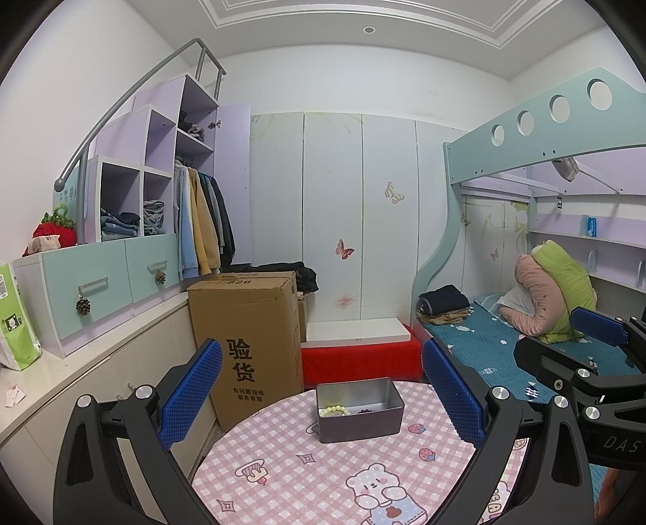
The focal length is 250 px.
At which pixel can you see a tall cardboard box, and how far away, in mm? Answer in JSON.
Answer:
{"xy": [246, 339], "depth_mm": 995}

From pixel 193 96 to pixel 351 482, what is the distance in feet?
6.176

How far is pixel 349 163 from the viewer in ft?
5.192

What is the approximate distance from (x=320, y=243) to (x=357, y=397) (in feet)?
4.266

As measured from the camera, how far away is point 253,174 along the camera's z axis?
1573 millimetres

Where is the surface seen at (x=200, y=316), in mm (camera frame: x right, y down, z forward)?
(-537, 197, 978)

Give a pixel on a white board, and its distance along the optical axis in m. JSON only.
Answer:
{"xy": [359, 332], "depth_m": 1.564}

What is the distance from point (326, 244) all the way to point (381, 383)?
4.243 ft

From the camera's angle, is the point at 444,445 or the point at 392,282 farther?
the point at 392,282

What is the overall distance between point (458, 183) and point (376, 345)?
1.284 metres

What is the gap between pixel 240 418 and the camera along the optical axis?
1.075 m

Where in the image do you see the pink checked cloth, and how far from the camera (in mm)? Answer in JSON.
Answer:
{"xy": [307, 477], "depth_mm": 281}

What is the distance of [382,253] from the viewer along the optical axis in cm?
169.3

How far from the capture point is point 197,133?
4.090 ft

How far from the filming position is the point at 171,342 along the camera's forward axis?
0.834m

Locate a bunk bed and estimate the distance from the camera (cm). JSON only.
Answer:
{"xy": [505, 343], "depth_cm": 110.4}

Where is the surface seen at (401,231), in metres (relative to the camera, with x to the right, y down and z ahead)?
(0.532, -0.273, 1.666)

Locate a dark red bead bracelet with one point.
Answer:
(366, 411)

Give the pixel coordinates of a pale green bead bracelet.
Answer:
(333,410)

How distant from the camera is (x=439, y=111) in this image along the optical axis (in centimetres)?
151.0

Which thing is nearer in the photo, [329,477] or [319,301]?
[329,477]

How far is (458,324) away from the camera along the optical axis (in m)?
1.438

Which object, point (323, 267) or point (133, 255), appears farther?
point (323, 267)
